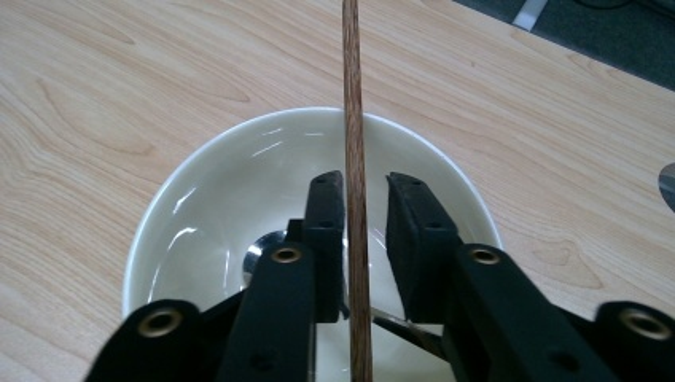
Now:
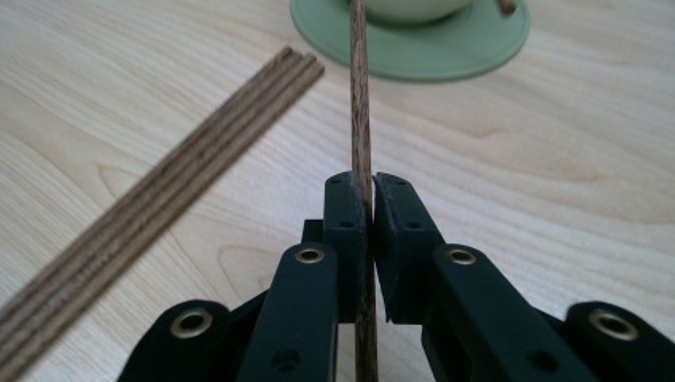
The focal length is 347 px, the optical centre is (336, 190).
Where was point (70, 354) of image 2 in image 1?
out of view
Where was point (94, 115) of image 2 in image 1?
out of view
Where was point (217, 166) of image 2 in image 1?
out of view
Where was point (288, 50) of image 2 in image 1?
out of view
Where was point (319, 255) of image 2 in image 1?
on the gripper
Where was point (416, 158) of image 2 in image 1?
out of view
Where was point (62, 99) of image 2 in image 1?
out of view
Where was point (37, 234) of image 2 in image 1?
out of view
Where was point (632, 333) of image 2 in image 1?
on the gripper
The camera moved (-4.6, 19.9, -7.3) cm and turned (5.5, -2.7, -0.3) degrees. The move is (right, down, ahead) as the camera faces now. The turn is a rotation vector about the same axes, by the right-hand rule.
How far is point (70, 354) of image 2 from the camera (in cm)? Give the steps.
In image 1: out of view, so can't triangulate
Estimated depth ≈ 12.1 cm
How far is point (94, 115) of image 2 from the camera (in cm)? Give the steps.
In image 1: out of view, so can't triangulate
Estimated depth ≈ 18.0 cm
